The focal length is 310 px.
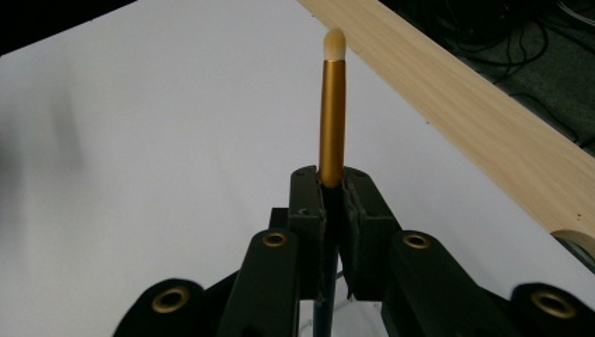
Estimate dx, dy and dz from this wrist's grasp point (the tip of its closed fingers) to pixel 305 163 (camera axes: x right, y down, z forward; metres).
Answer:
(-0.002, -0.011, 0.160)

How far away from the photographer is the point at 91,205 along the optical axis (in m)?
0.284

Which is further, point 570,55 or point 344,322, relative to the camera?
point 570,55

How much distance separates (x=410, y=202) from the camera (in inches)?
9.52

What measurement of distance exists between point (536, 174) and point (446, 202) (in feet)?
0.319

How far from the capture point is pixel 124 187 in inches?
11.37

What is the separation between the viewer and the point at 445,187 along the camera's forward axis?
0.245 m

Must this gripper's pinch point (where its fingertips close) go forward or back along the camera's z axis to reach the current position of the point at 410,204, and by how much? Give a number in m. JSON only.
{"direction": "forward", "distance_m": 0.129}

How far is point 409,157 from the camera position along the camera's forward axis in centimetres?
26.2

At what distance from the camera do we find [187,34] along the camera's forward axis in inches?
15.73

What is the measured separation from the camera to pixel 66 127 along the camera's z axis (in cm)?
34.3

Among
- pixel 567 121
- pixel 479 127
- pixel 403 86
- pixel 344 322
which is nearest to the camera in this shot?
pixel 344 322

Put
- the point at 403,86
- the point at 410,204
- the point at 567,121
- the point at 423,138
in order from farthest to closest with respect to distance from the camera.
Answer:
1. the point at 567,121
2. the point at 403,86
3. the point at 423,138
4. the point at 410,204

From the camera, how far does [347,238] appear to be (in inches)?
3.33

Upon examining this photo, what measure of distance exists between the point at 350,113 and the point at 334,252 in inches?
8.69

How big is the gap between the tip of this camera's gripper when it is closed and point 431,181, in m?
0.170

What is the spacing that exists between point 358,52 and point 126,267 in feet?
1.081

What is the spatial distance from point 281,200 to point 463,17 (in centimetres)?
129.2

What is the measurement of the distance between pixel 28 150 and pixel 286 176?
295 mm

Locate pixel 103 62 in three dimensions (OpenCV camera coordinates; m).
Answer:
(-0.253, -0.138, 0.395)

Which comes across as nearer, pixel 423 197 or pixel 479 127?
pixel 423 197

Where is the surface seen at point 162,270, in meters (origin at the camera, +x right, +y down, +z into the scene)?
(-0.108, 0.081, 0.242)

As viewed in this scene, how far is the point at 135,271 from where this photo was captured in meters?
0.245

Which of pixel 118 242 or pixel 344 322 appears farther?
pixel 118 242

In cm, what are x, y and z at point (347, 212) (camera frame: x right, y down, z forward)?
(1.4, 1.3, 8.6)

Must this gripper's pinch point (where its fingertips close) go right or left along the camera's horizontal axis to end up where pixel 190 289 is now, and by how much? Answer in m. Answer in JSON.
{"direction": "left", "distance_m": 0.030}

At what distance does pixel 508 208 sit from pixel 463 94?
138mm
